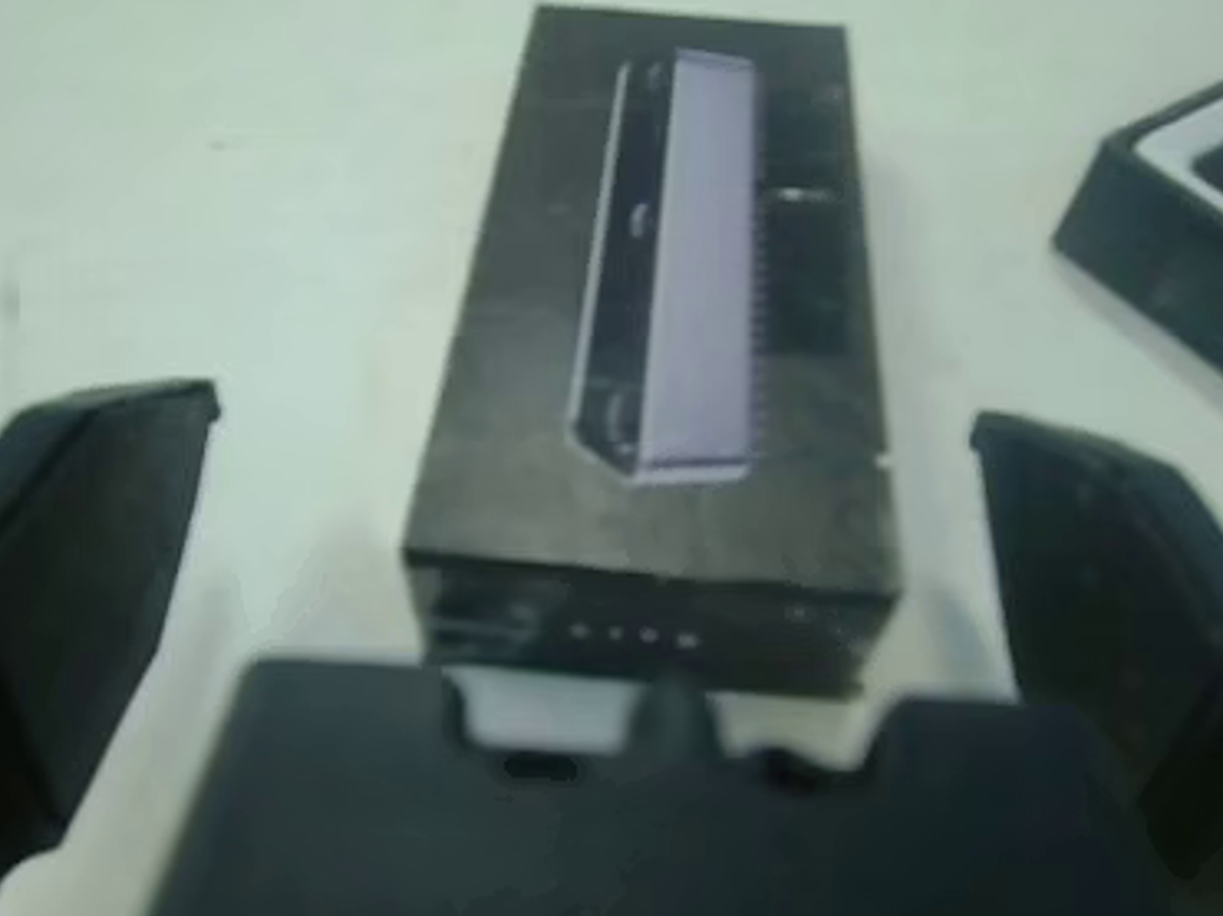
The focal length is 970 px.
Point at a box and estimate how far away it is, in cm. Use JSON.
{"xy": [647, 495], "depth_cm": 10.4}
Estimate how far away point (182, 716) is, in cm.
11.6
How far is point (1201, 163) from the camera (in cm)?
15.0
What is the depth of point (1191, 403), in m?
0.150
